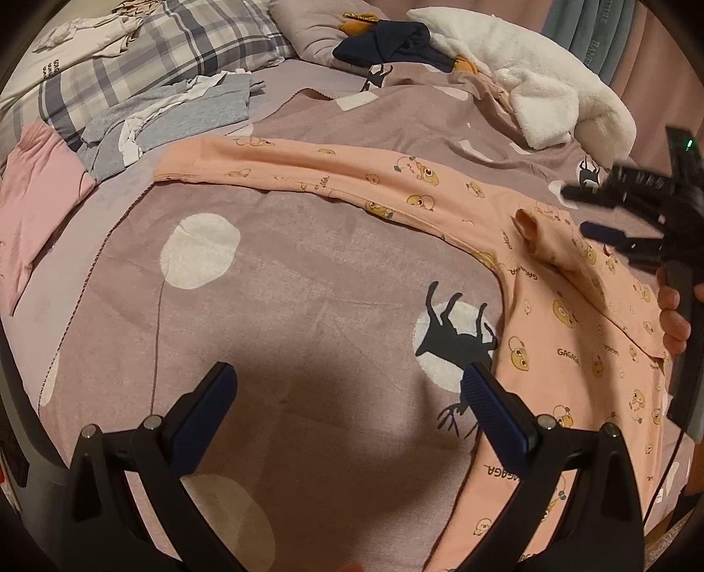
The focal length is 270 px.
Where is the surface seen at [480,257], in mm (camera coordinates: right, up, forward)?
(106, 26, 208)

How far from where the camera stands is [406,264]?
192mm

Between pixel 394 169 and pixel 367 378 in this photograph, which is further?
pixel 394 169

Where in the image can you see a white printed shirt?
(74, 39)

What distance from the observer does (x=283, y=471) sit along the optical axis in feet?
0.361

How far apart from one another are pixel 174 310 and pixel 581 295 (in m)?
0.355

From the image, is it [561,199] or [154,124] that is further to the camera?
[561,199]

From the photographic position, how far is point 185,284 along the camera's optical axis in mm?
156

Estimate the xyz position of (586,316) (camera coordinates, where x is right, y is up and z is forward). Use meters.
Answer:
(0.228, -0.027, 0.191)

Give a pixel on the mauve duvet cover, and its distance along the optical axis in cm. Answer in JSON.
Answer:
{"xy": [273, 281], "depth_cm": 16.8}

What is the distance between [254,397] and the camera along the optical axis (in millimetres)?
128

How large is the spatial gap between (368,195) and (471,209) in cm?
10.2

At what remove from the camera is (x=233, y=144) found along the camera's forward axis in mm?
223

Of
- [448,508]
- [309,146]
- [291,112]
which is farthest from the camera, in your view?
[291,112]

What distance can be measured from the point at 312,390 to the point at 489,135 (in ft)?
1.590

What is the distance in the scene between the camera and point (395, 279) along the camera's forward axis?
0.603 ft

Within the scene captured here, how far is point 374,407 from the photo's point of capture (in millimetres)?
136

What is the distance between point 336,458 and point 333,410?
0.027 meters

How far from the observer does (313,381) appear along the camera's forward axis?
13.9 centimetres
